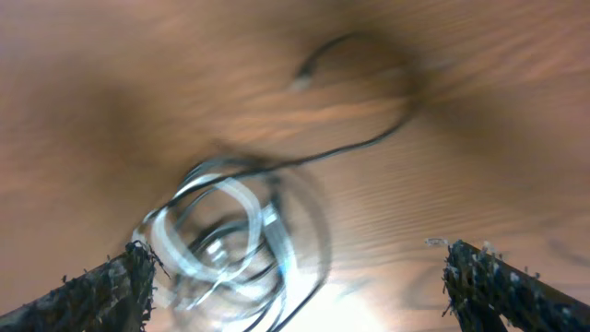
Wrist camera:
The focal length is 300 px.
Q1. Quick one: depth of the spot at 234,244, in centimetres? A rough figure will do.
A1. 34 centimetres

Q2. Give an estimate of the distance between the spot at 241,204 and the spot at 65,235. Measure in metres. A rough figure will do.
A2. 0.21 metres

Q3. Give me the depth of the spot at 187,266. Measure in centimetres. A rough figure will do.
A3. 34 centimetres

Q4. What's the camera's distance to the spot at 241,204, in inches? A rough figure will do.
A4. 14 inches

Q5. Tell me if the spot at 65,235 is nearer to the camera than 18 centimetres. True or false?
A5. false

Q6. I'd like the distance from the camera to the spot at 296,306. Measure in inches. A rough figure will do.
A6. 13 inches

